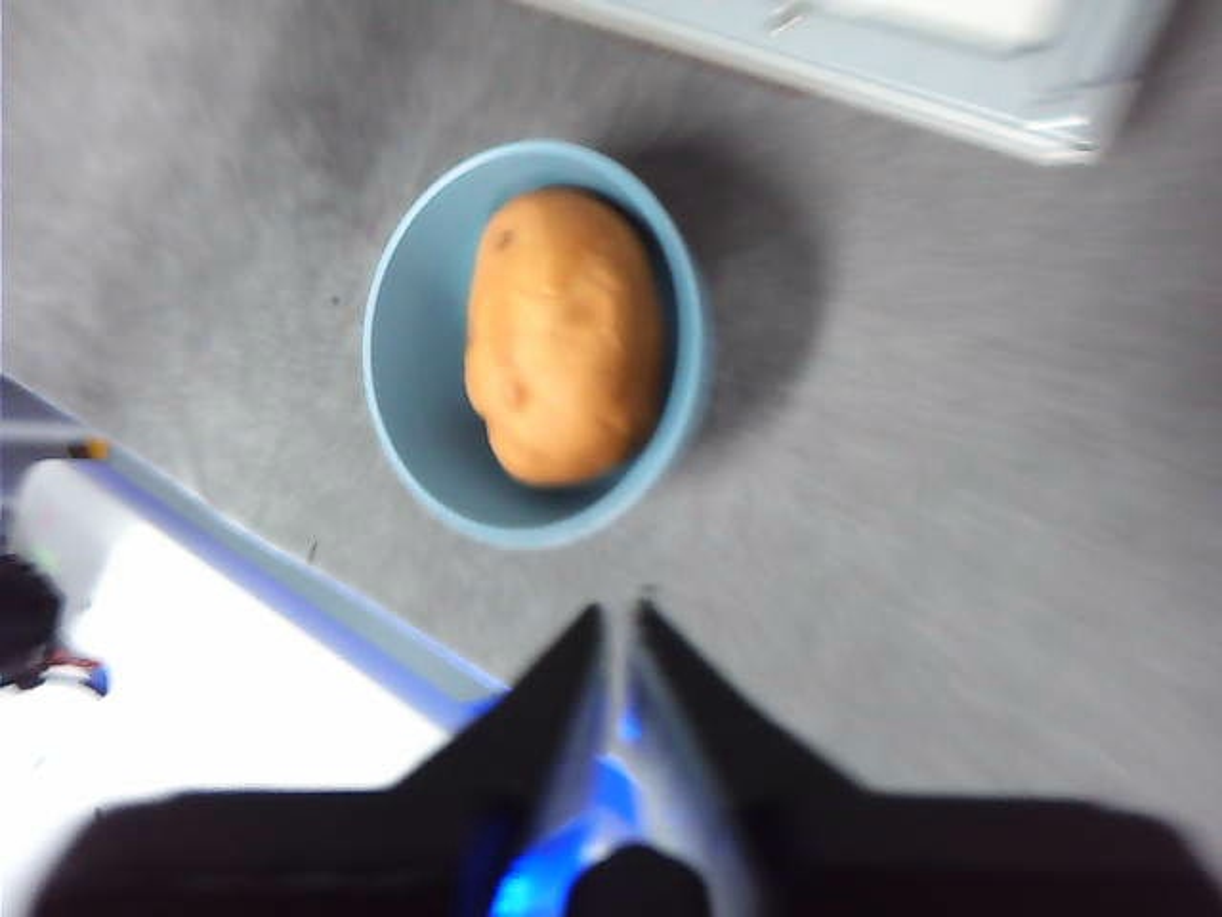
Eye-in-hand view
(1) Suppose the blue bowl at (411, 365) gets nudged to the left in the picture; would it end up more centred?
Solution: no
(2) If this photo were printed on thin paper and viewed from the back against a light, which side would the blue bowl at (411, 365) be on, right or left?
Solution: right
